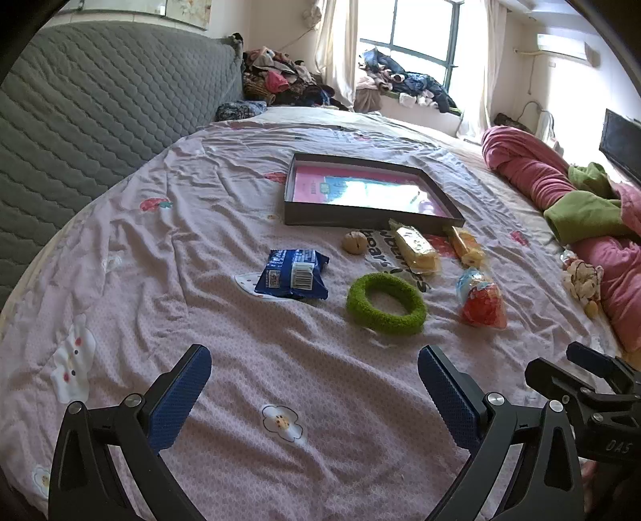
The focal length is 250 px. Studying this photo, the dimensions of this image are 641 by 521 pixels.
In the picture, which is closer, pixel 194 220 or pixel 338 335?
pixel 338 335

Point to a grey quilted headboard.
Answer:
(100, 104)

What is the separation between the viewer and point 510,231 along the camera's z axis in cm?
42.5

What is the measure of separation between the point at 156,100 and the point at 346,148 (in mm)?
682

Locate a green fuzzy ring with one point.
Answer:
(386,303)

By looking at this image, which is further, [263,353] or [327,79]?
[327,79]

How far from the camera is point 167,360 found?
6.81 inches

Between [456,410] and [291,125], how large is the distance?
95.7 cm

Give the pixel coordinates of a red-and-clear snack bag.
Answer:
[481, 299]

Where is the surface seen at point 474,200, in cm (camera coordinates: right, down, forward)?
(39.6, -18.7, 50.9)

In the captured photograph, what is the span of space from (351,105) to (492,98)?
1751 millimetres

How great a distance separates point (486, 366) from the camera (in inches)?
7.37

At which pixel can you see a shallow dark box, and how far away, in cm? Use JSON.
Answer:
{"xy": [317, 219], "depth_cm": 35.5}

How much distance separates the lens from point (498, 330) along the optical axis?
0.730ft

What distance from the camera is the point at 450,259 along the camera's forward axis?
1.055ft

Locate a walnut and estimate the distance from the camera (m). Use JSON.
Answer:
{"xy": [355, 241], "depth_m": 0.312}

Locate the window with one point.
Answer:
(418, 30)

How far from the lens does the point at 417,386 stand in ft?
0.58

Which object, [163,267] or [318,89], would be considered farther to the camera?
[318,89]

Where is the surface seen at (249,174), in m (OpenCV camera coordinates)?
(-0.138, -0.206, 0.469)

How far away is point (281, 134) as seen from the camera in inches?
27.22

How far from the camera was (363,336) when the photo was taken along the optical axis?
0.710 feet

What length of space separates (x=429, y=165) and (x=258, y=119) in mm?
865
